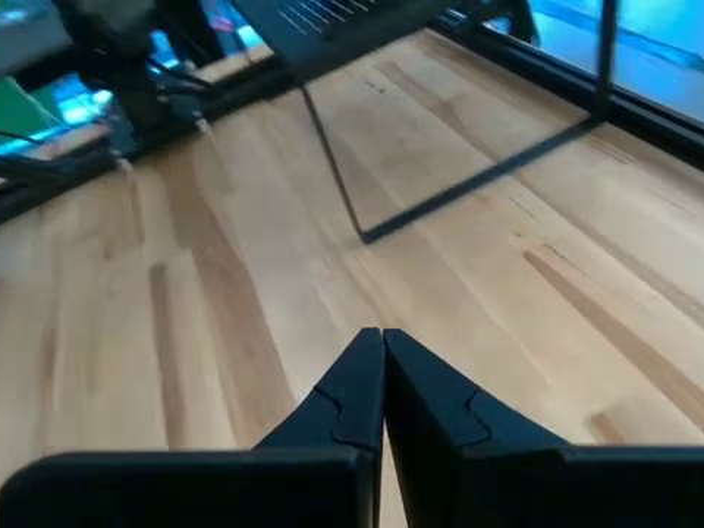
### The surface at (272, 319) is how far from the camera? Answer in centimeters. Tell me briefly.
The surface at (272, 319) appears at a camera distance of 34.8 centimeters.

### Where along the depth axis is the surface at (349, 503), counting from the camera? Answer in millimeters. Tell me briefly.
From where the picture was taken, the surface at (349, 503) is about 36 millimeters away.

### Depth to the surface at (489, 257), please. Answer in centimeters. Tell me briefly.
The range from the camera to the surface at (489, 257) is 33.1 centimeters.

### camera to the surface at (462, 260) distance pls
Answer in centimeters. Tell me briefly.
Seen from the camera, the surface at (462, 260) lies at a depth of 33.5 centimeters.

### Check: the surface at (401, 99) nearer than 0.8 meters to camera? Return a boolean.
True

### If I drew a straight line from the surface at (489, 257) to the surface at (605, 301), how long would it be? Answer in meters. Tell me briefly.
Taking depth into account, the surface at (489, 257) and the surface at (605, 301) are 0.077 meters apart.

